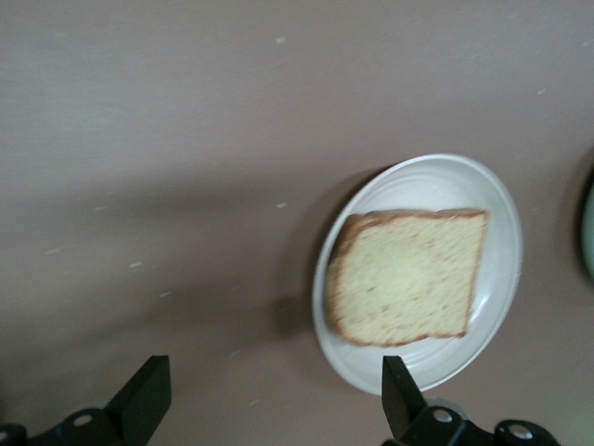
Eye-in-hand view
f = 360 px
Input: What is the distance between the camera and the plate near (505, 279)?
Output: 33.8 cm
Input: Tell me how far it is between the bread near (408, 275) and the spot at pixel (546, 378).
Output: 26.6 cm
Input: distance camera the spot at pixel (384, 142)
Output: 28.2 cm
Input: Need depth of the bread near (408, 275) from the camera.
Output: 30.6 cm
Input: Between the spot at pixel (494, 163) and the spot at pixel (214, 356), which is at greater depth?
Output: the spot at pixel (494, 163)
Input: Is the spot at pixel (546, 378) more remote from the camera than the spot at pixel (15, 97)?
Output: yep
